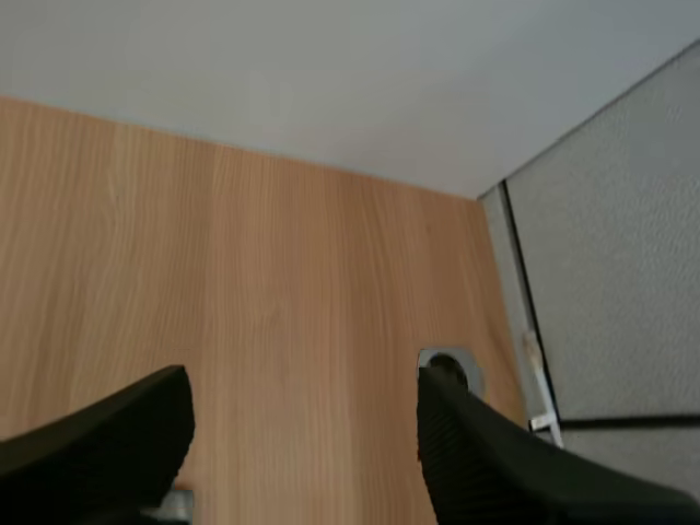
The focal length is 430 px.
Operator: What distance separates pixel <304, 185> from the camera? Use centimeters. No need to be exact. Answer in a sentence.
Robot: The depth of pixel <304, 185> is 44 cm.
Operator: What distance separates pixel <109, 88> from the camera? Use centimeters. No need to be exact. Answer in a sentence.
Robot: The depth of pixel <109, 88> is 33 cm.
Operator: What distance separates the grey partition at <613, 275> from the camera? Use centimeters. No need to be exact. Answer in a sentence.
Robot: The depth of the grey partition at <613, 275> is 38 cm.
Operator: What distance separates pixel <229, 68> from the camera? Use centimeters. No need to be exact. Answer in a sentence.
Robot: The depth of pixel <229, 68> is 32 cm.
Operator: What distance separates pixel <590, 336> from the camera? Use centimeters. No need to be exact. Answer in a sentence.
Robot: The depth of pixel <590, 336> is 40 cm.
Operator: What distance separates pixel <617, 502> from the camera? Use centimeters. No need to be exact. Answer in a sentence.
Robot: The depth of pixel <617, 502> is 5 cm.
